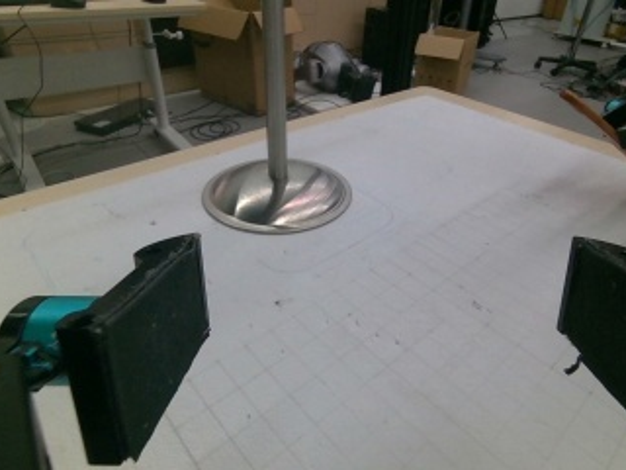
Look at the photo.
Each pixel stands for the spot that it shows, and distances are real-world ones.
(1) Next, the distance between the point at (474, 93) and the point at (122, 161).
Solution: Roughly 219.3 cm.
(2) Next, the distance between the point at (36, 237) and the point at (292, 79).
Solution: Roughly 216.7 cm.
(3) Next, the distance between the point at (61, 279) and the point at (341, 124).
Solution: Roughly 40.1 cm.
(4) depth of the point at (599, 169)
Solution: Roughly 50.1 cm.
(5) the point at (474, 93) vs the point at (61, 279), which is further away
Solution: The point at (474, 93).
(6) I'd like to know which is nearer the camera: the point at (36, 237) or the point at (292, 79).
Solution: The point at (36, 237).
